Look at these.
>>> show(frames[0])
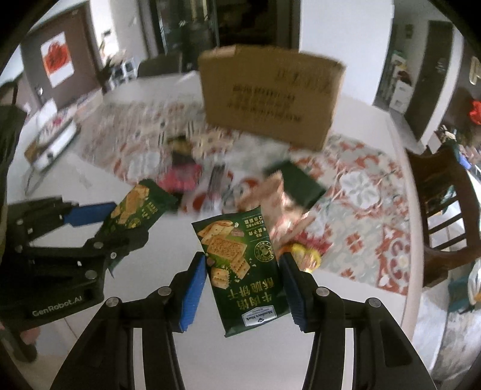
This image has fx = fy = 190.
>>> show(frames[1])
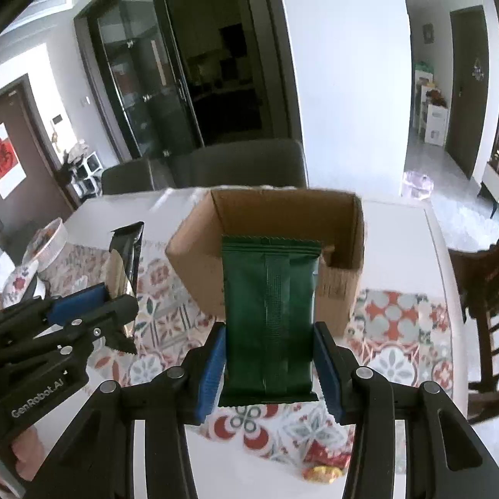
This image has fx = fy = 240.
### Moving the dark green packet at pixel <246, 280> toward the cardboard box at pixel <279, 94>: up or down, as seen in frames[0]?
Up.

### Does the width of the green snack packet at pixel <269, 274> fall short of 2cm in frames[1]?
No.

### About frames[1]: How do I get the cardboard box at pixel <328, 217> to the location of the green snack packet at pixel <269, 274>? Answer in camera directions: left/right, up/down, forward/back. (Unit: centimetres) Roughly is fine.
9cm to the left, 7cm down, 22cm back.

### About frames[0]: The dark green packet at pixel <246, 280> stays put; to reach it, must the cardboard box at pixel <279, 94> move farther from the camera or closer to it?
Closer.

